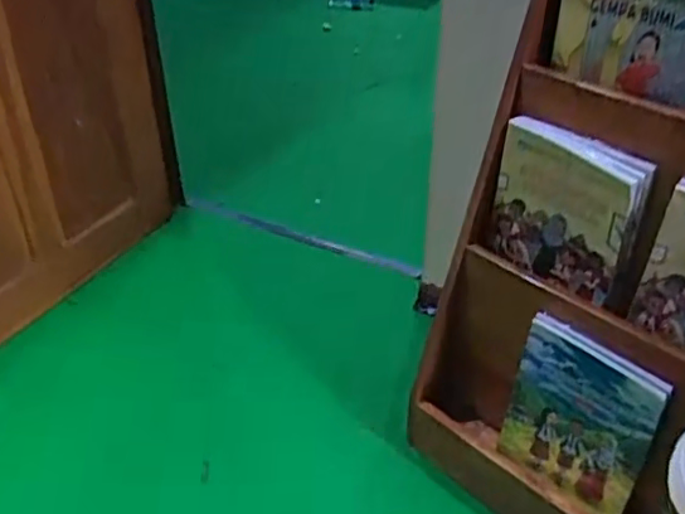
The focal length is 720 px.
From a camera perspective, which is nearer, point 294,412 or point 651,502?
point 651,502

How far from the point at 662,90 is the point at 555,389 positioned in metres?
0.436

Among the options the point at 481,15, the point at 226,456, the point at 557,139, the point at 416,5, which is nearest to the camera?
the point at 557,139

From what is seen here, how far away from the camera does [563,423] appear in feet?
3.479

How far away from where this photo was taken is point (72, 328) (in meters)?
1.459

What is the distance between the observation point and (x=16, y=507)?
55.00 inches

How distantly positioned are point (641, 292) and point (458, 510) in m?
0.560

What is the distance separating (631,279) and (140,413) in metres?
0.993

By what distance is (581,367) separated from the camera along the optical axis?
3.297 feet

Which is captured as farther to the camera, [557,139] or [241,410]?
[241,410]

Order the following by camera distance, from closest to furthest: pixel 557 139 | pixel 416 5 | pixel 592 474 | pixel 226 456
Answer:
pixel 557 139 < pixel 592 474 < pixel 226 456 < pixel 416 5

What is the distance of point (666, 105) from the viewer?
917 mm

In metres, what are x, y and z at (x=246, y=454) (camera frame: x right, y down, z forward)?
(-0.190, 0.388, 1.421)

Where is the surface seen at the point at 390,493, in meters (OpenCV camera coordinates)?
(0.087, 0.424, 1.294)

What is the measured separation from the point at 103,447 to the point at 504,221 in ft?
3.031

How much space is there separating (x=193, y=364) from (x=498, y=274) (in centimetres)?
68.9

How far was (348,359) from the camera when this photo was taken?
1.628 metres

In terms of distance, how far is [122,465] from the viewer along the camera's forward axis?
57.60 inches

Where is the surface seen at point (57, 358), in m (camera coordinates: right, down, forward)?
(-0.570, 0.203, 1.442)

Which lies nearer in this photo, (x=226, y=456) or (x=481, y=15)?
(x=481, y=15)

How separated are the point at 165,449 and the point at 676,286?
3.405 feet

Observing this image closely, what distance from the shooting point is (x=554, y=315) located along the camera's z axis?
39.65 inches

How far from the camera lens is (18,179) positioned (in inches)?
54.59
